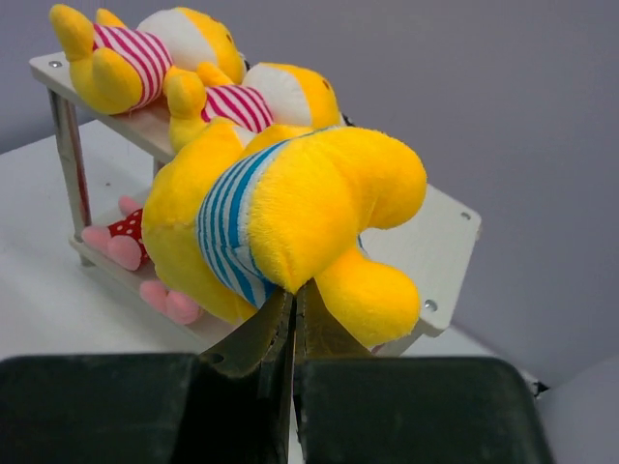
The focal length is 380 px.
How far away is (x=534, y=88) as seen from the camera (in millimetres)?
504

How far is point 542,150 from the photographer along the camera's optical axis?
1.773 feet

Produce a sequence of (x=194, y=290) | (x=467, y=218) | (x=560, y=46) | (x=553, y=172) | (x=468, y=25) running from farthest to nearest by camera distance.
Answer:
(x=553, y=172), (x=468, y=25), (x=560, y=46), (x=467, y=218), (x=194, y=290)

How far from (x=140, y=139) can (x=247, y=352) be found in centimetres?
34.8

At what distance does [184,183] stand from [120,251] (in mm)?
395

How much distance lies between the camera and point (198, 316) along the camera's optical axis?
0.519 m

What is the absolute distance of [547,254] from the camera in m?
0.621

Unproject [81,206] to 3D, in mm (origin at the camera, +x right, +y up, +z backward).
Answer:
(-327, 40, -539)

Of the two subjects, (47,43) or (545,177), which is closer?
(545,177)

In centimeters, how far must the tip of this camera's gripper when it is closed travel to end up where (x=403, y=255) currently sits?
22.9

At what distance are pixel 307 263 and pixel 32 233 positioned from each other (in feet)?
2.304

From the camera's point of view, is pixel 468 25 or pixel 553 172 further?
pixel 553 172

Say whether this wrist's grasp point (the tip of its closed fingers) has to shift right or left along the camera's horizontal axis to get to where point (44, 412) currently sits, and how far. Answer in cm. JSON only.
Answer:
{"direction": "left", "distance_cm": 1.7}

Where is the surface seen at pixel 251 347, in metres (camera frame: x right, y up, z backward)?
(-0.012, -0.024, -0.080)

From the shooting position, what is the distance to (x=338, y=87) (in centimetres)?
63.4

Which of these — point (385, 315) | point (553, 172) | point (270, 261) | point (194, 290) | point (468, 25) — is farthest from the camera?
point (553, 172)

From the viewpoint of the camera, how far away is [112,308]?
59.9 centimetres

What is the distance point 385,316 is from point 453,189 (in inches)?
21.39

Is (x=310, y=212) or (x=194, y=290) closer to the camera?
(x=310, y=212)

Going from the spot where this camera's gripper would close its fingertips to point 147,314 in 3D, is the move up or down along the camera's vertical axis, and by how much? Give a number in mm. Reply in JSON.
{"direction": "down", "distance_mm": 109}

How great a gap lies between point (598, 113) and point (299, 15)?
446 mm

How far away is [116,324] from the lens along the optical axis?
58.5 cm

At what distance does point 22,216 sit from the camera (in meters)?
0.661

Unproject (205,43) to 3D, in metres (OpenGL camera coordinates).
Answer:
(-0.106, 0.191, -0.379)

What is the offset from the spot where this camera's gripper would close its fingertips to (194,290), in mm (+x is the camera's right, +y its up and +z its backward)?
(-51, -8, -34)

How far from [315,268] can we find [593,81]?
0.526 m

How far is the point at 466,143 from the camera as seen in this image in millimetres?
586
